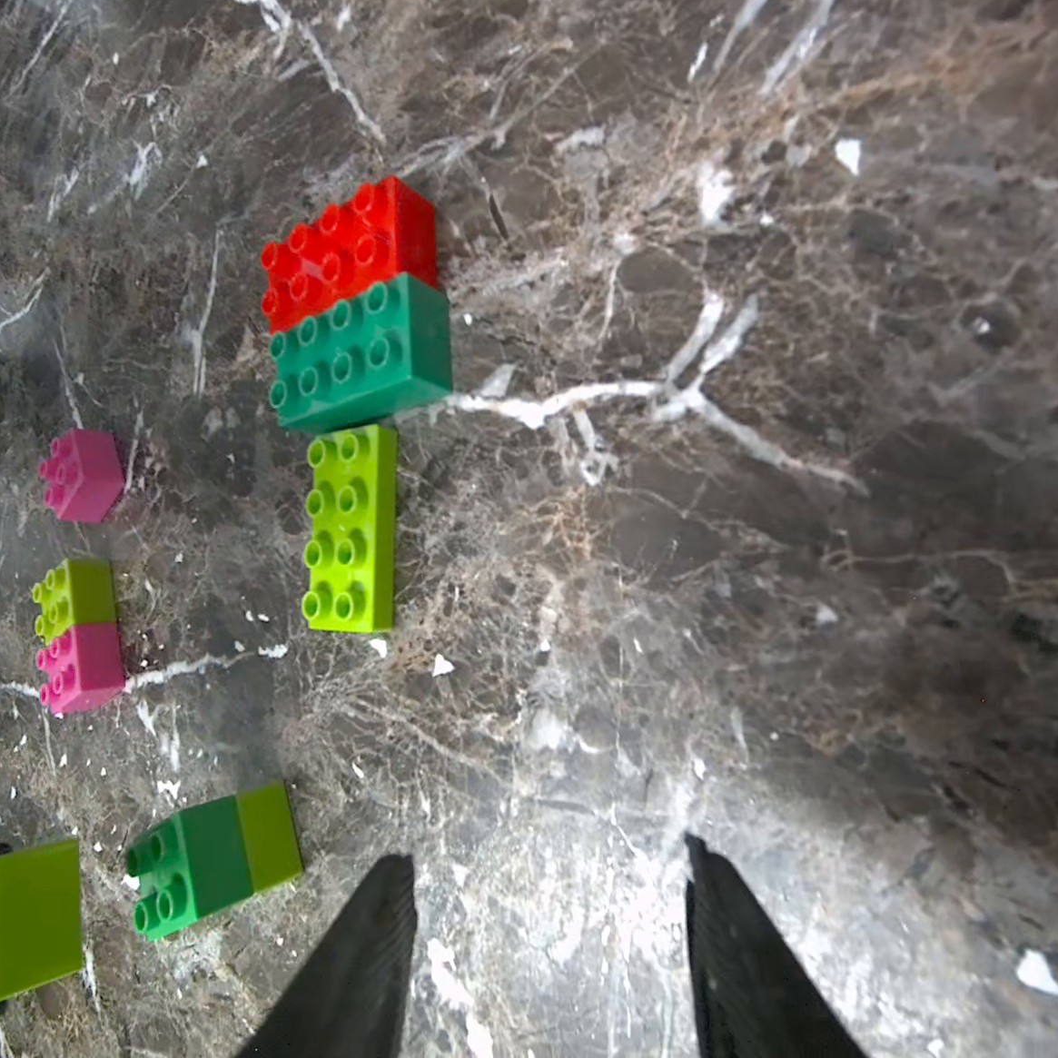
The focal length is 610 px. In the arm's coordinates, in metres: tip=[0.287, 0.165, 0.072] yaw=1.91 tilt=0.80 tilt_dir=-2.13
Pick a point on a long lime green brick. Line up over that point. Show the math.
Long lime green brick: at (3, 919)
Going straight down, the gripper lands at: (687, 784)
Gap right in the picture ≈ -0.152 m
Gap up in the picture ≈ -0.033 m
Picture right, in the arm's axes = (cos(yaw), sin(yaw)) = (cos(1.91), sin(1.91)) = (-0.333, 0.943)
Picture up, in the arm's axes = (-sin(yaw), cos(yaw)) = (-0.943, -0.333)
Move = gap right * picture right + gap up * picture up = -0.152 * (-0.333, 0.943) + (-0.033) * (-0.943, -0.333) = (0.082, -0.132) m
Goal = tip + move = (0.287, 0.165) + (0.082, -0.132) = (0.369, 0.033) m
Length of the move = sqrt(0.082^2 + (-0.132)^2) = 0.155 m
Lined up before the move (within 0.02 m)? 0.155 >= 0.02, so no
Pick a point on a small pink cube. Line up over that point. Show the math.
Small pink cube: at (82, 469)
Going straight down, the gripper lands at: (687, 784)
Gap right in the picture ≈ -0.294 m
Gap up in the picture ≈ 0.103 m
Picture right, in the arm's axes = (cos(yaw), sin(yaw)) = (cos(1.91), sin(1.91)) = (-0.333, 0.943)
Picture up, in the arm's axes = (-sin(yaw), cos(yaw)) = (-0.943, -0.333)
Move = gap right * picture right + gap up * picture up = -0.294 * (-0.333, 0.943) + 0.103 * (-0.943, -0.333) = (0.001, -0.312) m
Goal = tip + move = (0.287, 0.165) + (0.001, -0.312) = (0.288, -0.147) m
Length of the move = sqrt(0.001^2 + (-0.312)^2) = 0.312 m
Lined up before the move (within 0.02 m)? 0.312 >= 0.02, so no
